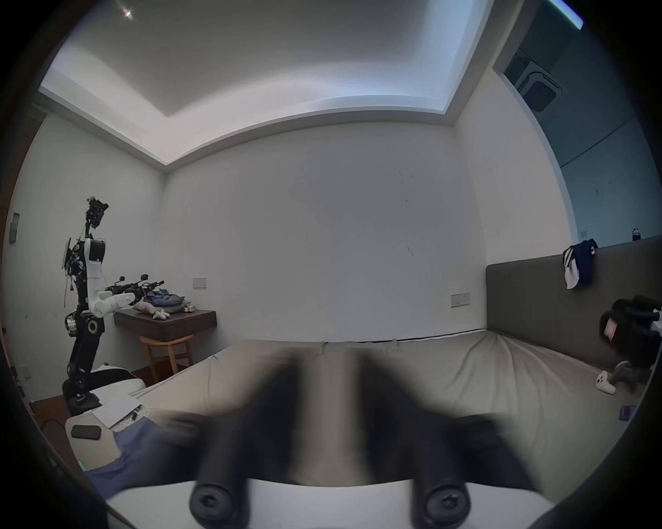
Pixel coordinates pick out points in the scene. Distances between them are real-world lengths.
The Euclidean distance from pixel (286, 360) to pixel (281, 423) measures 0.6 m.
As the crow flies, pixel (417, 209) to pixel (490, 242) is 0.7 m.
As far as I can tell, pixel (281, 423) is 0.5 m from the camera.
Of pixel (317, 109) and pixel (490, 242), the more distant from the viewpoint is pixel (317, 109).
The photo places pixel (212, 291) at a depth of 1.5 m.
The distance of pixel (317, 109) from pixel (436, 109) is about 1.1 m.
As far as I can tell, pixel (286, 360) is 1.1 m from the camera.
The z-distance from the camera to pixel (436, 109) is 1.3 m.
